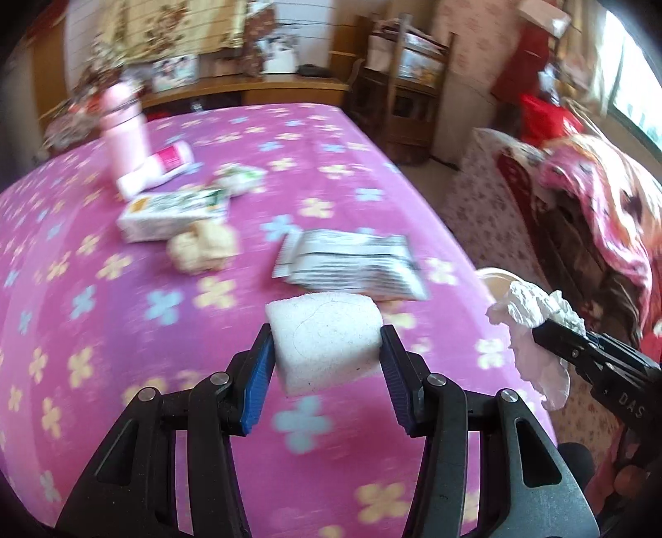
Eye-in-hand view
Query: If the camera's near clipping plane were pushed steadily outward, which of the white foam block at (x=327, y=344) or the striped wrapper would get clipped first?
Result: The white foam block.
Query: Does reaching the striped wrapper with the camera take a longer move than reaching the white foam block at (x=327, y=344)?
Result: Yes.
